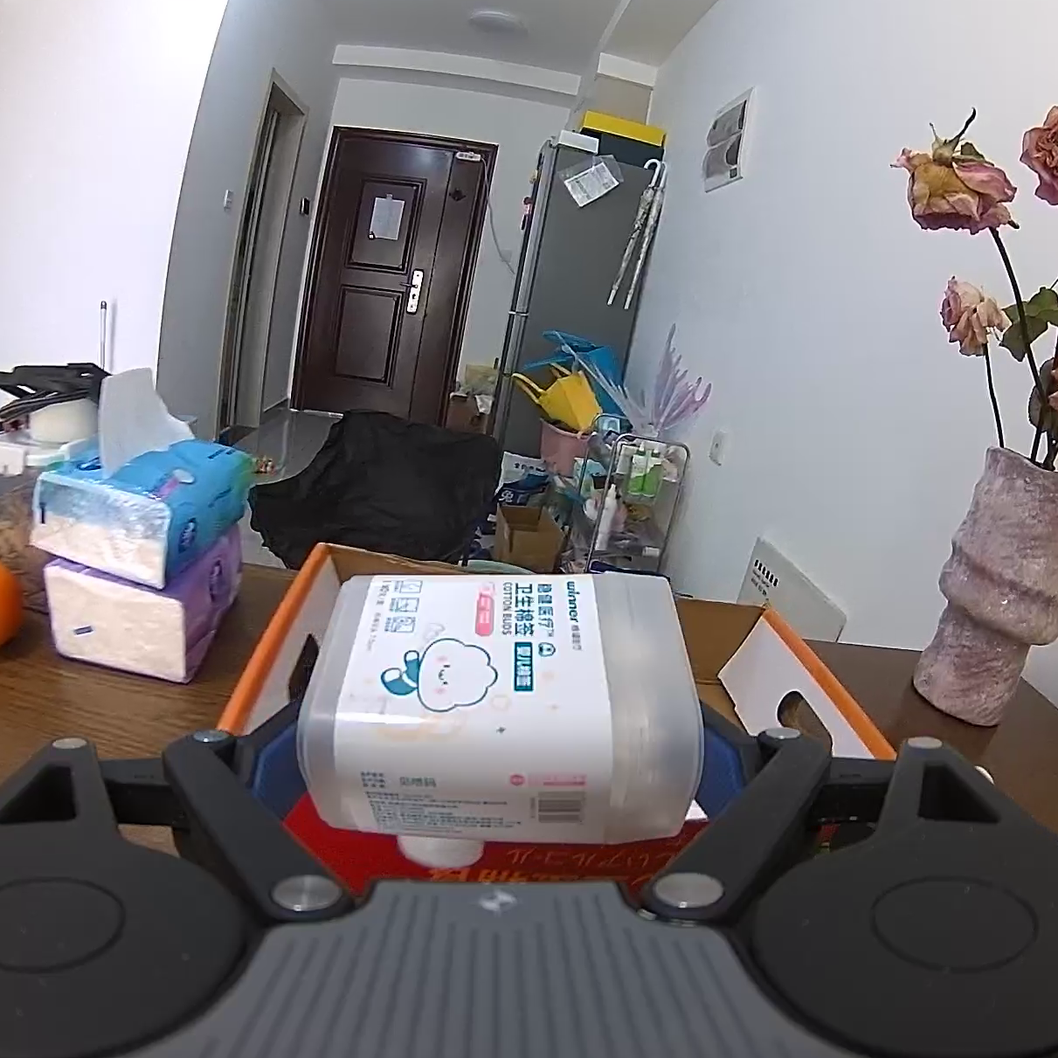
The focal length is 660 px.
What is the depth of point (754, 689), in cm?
43.1
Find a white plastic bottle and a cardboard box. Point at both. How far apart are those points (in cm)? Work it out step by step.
White plastic bottle: at (466, 709), depth ≈ 11.4 cm
Cardboard box: at (529, 536), depth ≈ 225.5 cm
Gap across the image ≈ 11.8 cm
Depth gap = 225.5 - 11.4 = 214.1 cm
Distance = √(gap across the image² + depth gap²) = √(11.8² + 214.1²) = 214.4 cm
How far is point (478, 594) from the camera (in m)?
0.137
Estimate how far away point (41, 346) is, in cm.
220.3
